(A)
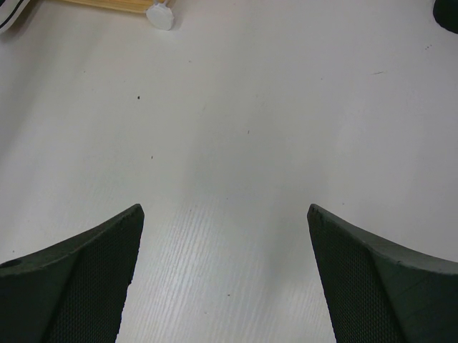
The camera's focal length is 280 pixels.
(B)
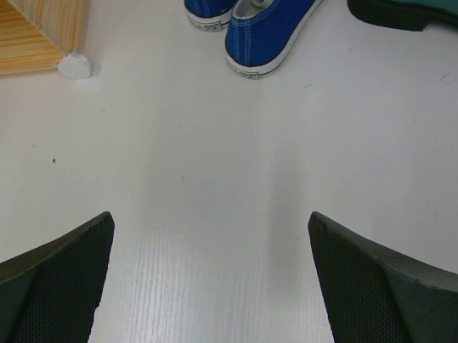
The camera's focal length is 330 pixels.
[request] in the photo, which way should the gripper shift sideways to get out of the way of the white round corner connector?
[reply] right
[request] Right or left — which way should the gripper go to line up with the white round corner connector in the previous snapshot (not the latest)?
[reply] left
